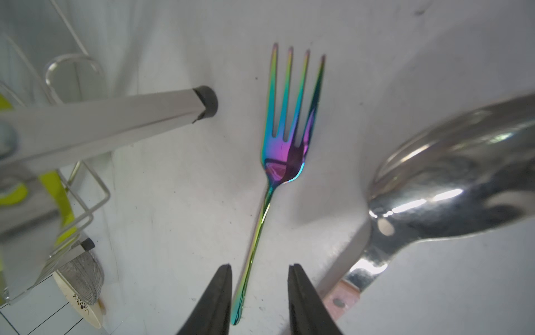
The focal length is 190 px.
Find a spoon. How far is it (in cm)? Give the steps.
Position in the image: (452, 186)
Edge pixels: (401, 146), (450, 238)
Size in the image = √((450 − 401)² + (238 − 146)²) = 104 px
Real size ≈ 4.2 cm
Distance from the camera = focal length × real size / size in the image = 190 × 4.2 / 104 = 7.7 cm
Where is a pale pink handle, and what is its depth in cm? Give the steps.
Position in the image: (344, 296)
Edge pixels: (331, 290), (349, 308)
Size in the image = √((349 − 331)² + (308 − 290)²) = 25 px
Real size ≈ 1.5 cm
Distance from the camera = focal length × real size / size in the image = 190 × 1.5 / 25 = 11.4 cm
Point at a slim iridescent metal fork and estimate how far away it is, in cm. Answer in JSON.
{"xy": [283, 151], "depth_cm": 10.1}
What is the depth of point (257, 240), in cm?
13.1
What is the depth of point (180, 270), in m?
0.196
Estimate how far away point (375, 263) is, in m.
0.100
